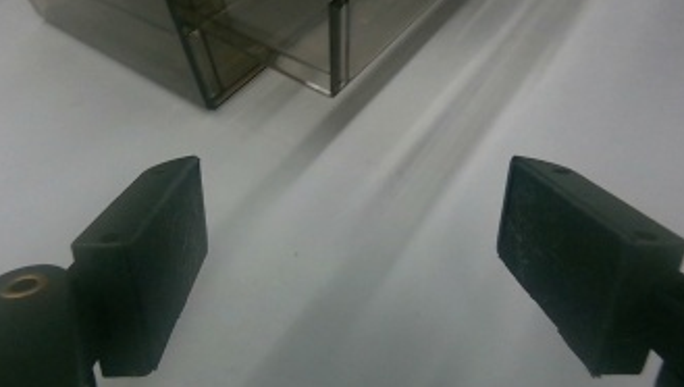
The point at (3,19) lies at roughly 23.5 centimetres from the camera.
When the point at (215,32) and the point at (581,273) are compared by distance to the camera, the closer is the point at (581,273).
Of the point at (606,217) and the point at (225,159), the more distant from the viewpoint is the point at (225,159).
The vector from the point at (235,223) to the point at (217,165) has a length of 2.8 centimetres.
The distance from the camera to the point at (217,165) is 16.3 centimetres.
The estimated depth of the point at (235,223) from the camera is 14.7 centimetres.
